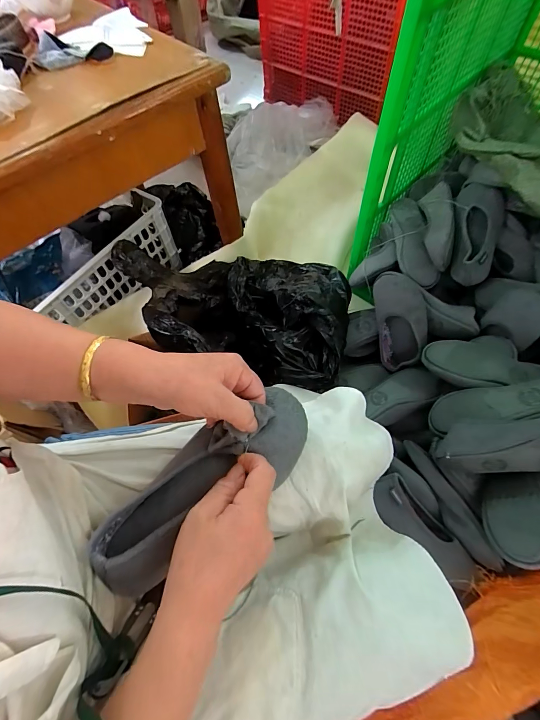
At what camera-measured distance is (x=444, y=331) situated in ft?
2.412

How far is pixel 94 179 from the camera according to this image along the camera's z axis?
0.506 metres

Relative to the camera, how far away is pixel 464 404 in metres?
0.601

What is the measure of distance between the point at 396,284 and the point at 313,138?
3.222ft

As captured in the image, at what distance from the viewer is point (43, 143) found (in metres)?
0.445

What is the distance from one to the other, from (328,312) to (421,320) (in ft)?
0.703

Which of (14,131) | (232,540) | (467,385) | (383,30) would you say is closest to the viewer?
(232,540)

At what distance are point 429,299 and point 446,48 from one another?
447 mm

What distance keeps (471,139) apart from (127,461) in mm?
923

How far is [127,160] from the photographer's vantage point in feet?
1.723

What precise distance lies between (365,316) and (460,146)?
1.390 ft

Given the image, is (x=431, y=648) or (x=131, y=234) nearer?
(x=431, y=648)

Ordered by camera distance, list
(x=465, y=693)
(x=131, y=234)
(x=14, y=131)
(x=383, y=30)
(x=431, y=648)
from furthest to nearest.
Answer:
(x=383, y=30) → (x=131, y=234) → (x=14, y=131) → (x=465, y=693) → (x=431, y=648)

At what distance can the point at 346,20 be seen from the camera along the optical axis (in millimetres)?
1094

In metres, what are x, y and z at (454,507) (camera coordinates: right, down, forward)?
(0.320, 0.256, 0.585)

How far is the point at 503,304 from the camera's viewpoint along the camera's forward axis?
687 mm

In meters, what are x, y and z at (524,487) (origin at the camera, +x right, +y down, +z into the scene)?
(0.427, 0.214, 0.567)

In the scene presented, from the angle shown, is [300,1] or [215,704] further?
[300,1]

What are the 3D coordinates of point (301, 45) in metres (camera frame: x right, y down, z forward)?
(0.121, -1.199, 1.285)

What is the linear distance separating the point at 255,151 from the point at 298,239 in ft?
1.405

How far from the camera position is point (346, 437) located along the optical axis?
365mm

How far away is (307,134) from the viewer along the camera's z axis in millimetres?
1323
